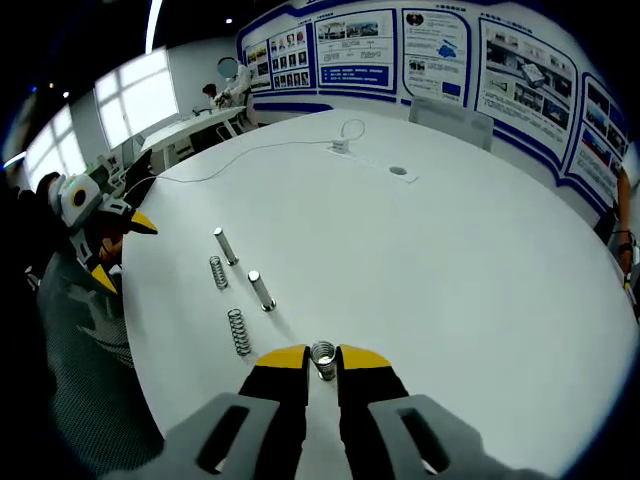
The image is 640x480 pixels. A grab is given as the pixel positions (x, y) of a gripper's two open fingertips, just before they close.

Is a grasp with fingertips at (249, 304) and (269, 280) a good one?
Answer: Yes

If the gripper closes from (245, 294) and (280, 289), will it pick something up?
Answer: Yes

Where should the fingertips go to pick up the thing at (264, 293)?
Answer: [[246, 294], [279, 291]]

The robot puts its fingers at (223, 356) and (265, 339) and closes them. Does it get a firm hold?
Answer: Yes

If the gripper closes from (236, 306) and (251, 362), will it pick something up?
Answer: Yes

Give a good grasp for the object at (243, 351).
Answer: [[237, 307], [244, 361]]

